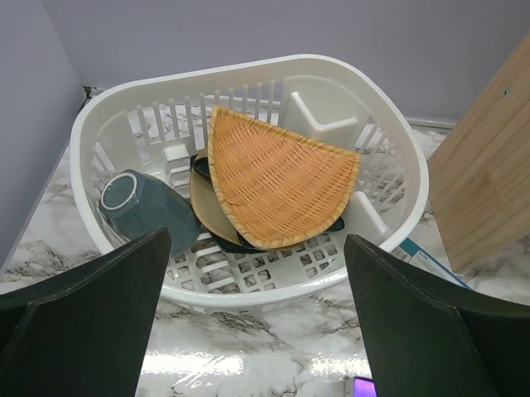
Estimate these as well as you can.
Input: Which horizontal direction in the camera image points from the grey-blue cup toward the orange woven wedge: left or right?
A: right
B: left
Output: A: right
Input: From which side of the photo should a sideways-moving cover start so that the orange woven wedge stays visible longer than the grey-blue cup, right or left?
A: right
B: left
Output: B: left
